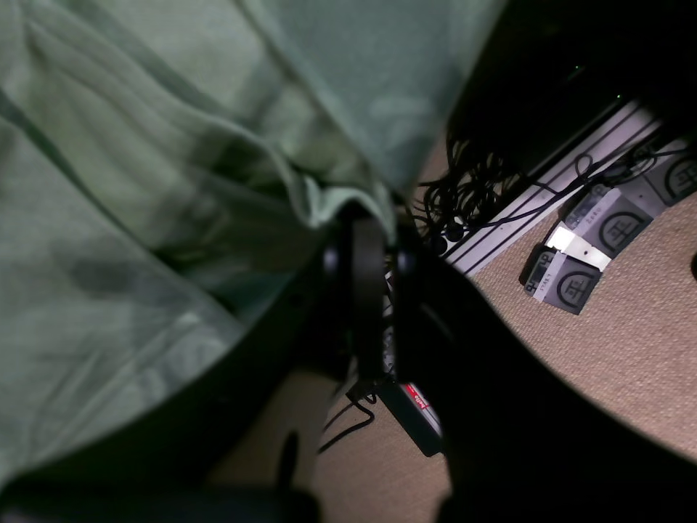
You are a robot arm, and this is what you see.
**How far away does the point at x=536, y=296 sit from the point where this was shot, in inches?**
It's roughly 28.5 in from the lens.

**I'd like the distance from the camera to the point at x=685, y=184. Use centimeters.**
Its depth is about 59.6 cm.

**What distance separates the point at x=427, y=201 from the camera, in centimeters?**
Depth: 78.4 cm.

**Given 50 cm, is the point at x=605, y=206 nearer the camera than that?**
No.

